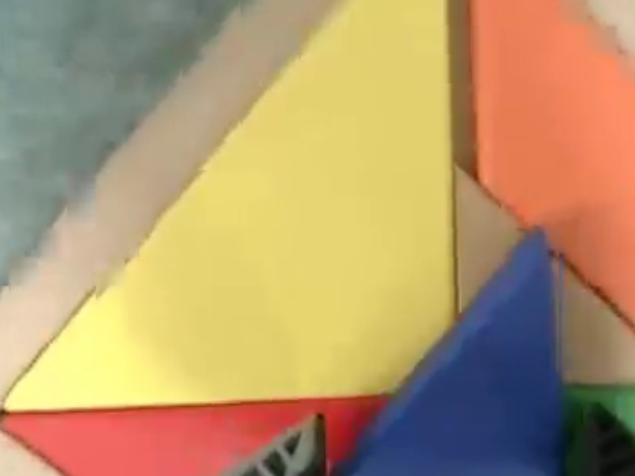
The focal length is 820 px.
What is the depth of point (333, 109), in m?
0.105
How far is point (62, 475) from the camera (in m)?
0.123
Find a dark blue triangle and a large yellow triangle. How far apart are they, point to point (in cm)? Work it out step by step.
Dark blue triangle: at (467, 471), depth: about 11.5 cm
Large yellow triangle: at (290, 252), depth: about 11.2 cm
Offset in the image plane: about 3.9 cm
Depth offset = 11.5 - 11.2 = 0.3 cm
Straight-line distance = sqrt(offset in the image plane^2 + depth offset^2) = sqrt(3.9^2 + 0.3^2) = 3.9 cm
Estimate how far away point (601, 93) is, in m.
0.107
